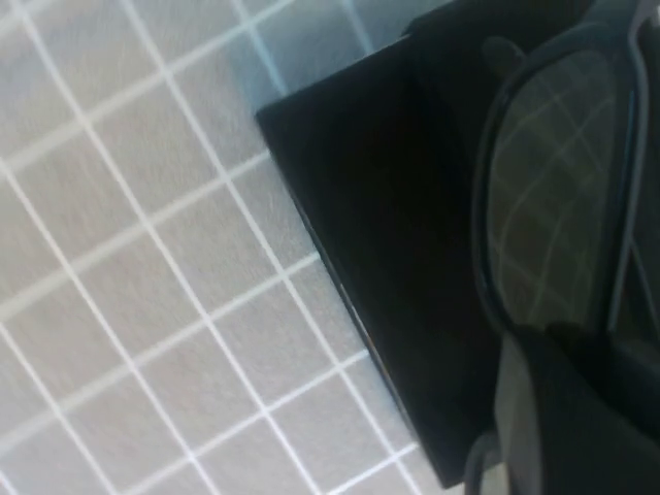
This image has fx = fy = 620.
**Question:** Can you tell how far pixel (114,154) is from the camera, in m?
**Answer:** 0.263 meters.

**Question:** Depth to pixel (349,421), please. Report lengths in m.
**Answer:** 0.280 meters.

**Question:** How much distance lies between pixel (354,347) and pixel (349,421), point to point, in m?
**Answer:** 0.034 meters.

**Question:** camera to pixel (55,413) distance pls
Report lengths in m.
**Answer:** 0.277 meters.

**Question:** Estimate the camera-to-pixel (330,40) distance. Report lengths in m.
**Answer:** 0.260 meters.

